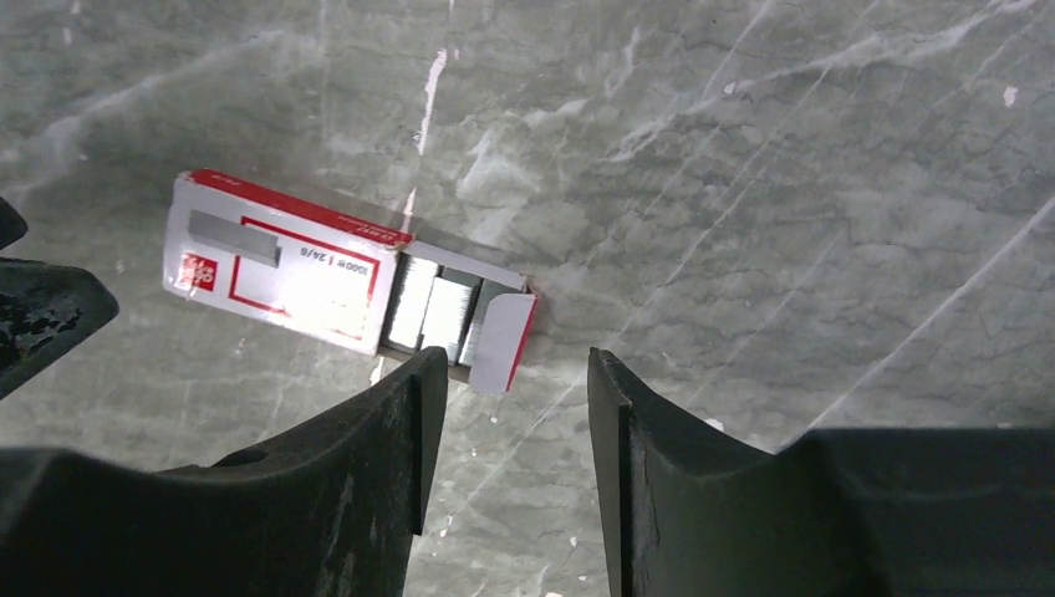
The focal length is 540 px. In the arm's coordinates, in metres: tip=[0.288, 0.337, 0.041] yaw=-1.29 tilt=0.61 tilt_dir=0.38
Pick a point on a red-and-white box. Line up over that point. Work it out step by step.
Red-and-white box: pixel (276, 260)
Going straight down, the gripper lands at: (524, 336)
Error right in the picture ≈ -0.074 m
Error up in the picture ≈ 0.025 m
Picture right, in the arm's axes = (cos(yaw), sin(yaw)) = (cos(-1.29), sin(-1.29)) = (0.277, -0.961)
Picture up, in the arm's axes = (-sin(yaw), cos(yaw)) = (0.961, 0.277)
Move = error right × picture right + error up × picture up = -0.074 × (0.277, -0.961) + 0.025 × (0.961, 0.277) = (0.004, 0.078) m
Goal = tip + move = (0.288, 0.337) + (0.004, 0.078) = (0.292, 0.415) m
Length of the move = √(0.004² + 0.078²) = 0.078 m
Lined up to begin with (within 0.02 m)? 0.078 ≥ 0.02, so no
